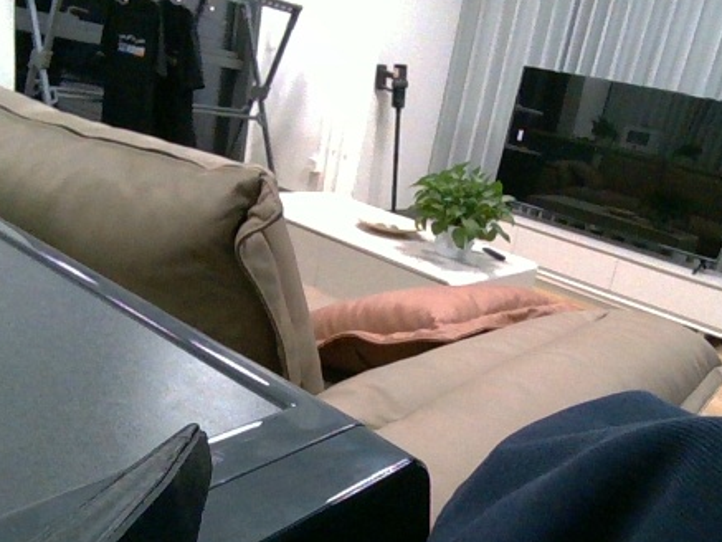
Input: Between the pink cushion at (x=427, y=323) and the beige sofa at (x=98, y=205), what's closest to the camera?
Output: beige sofa
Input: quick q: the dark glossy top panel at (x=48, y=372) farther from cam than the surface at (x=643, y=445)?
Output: yes
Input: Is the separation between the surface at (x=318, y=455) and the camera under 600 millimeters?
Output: yes
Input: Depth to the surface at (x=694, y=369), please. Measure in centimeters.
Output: 106.6
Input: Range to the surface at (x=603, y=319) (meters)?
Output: 1.093
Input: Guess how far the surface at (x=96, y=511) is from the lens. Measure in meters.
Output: 0.077
